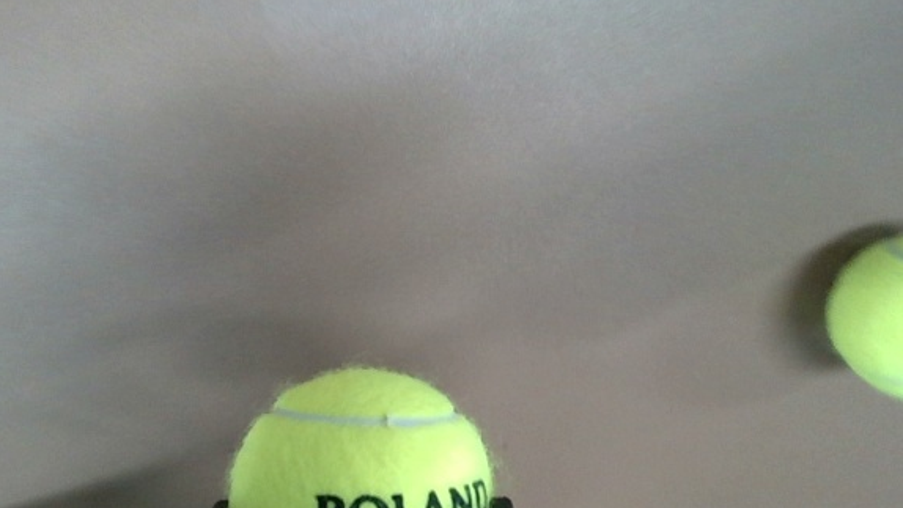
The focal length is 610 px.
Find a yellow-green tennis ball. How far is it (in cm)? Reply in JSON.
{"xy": [866, 296], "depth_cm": 22.9}
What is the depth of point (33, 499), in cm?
29.9
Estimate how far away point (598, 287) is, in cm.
26.2
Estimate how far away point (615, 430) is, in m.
0.290
